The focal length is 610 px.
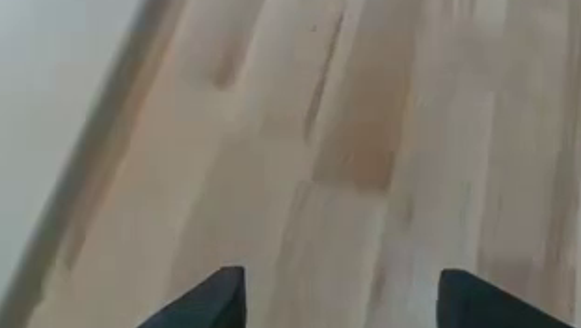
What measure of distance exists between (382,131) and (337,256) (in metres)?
0.071

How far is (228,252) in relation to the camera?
278mm

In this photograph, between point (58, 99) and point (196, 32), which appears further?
point (196, 32)

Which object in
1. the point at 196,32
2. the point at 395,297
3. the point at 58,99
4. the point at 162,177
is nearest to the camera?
the point at 58,99

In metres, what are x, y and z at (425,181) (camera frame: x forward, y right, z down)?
(0.292, 0.065, 0.009)

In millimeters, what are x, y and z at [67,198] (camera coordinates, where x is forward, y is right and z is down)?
(135, -50, 8)

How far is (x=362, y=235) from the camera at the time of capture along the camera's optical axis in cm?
27.9

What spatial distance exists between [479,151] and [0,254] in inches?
9.16

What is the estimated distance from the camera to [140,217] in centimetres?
29.0

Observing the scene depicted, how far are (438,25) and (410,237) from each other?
0.130 meters

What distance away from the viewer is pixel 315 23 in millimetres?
344

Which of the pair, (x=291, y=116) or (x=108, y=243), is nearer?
(x=108, y=243)

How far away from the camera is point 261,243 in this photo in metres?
0.280

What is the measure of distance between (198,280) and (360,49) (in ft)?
0.503

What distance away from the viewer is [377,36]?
0.337 m

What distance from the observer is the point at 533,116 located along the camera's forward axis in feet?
1.007

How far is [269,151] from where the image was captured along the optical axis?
304mm

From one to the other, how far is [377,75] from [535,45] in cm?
8.9

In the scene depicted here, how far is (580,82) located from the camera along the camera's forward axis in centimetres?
31.6

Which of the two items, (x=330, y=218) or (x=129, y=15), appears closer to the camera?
(x=129, y=15)

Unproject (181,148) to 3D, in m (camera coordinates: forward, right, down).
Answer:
(0.307, -0.055, -0.008)

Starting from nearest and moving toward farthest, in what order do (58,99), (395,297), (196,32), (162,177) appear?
(58,99), (395,297), (162,177), (196,32)

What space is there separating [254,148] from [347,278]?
0.269 ft
